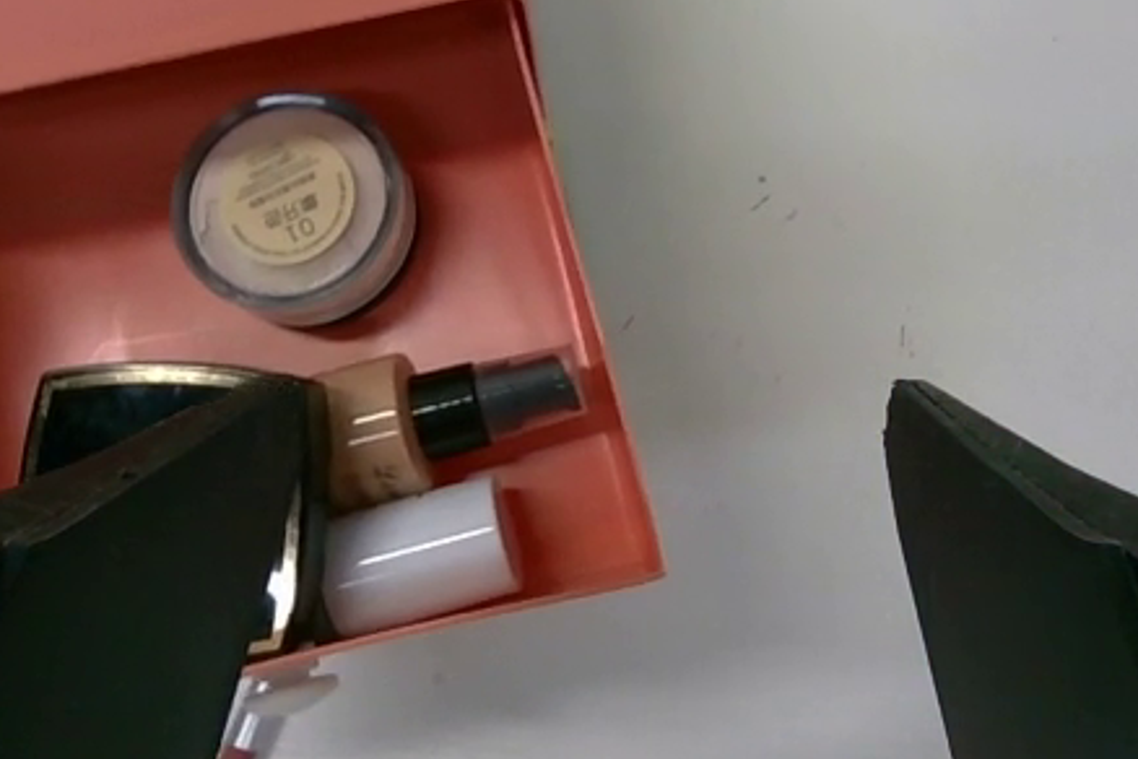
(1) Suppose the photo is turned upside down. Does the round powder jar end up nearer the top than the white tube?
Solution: No.
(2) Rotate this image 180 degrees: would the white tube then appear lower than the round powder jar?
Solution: No.
